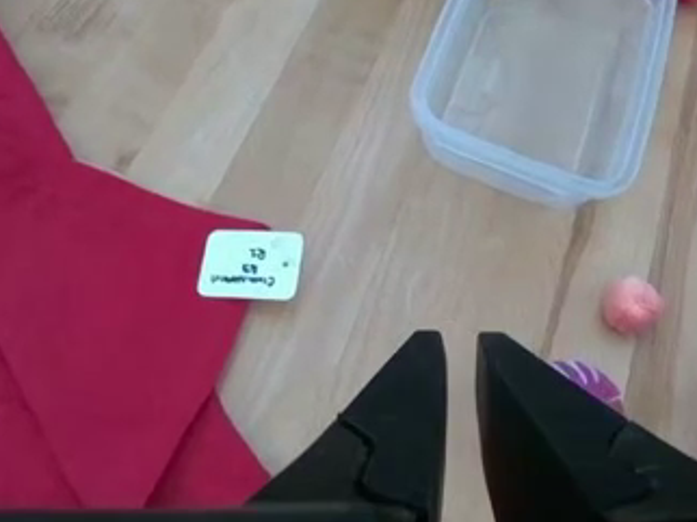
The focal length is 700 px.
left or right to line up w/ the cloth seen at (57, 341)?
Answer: Left, judging by the image.
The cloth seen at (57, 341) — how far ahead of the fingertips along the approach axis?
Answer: 7.3 inches.
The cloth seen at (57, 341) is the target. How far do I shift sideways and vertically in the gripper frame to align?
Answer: You'd move 6.5 inches left and 3.6 inches down.
